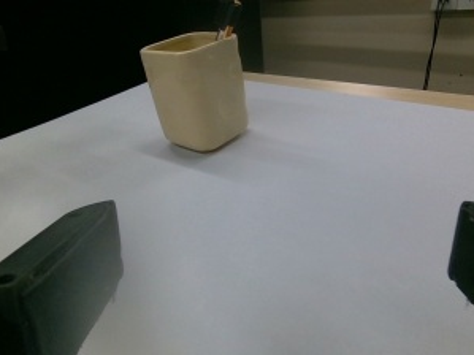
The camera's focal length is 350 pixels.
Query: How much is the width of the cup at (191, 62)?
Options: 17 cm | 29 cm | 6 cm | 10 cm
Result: 10 cm
